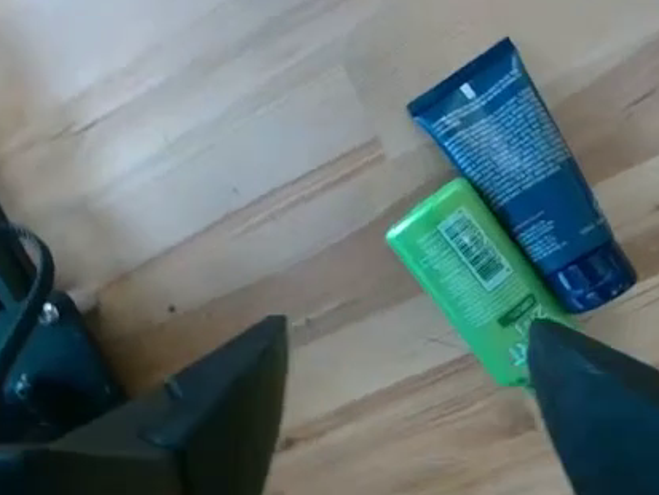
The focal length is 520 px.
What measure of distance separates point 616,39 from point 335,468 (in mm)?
213

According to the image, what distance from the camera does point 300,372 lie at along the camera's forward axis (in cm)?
23.1

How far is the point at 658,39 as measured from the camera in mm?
183

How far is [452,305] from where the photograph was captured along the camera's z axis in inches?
7.52

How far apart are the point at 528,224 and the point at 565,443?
0.363ft

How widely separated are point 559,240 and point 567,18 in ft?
0.271

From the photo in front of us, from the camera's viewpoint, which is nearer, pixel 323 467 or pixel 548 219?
pixel 548 219

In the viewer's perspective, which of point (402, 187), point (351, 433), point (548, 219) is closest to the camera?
point (548, 219)

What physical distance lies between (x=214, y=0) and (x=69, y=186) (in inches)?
3.98

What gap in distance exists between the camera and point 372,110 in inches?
8.08

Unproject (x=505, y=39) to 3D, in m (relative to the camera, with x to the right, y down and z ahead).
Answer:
(0.065, -0.077, 0.188)

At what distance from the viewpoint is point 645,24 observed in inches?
7.19

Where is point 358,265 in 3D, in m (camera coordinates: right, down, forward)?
(0.012, 0.008, 0.217)

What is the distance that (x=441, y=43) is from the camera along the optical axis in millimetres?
196

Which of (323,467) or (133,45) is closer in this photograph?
(133,45)

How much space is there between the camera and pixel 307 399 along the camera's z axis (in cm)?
23.2

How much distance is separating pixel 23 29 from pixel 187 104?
0.077 metres

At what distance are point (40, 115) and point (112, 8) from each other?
56 mm

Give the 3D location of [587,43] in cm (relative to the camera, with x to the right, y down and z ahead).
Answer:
(9.6, -7.6, 18.7)

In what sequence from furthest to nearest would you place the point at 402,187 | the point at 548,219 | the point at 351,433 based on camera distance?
1. the point at 351,433
2. the point at 402,187
3. the point at 548,219

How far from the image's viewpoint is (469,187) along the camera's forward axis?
18.8cm

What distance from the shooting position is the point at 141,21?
0.703 feet
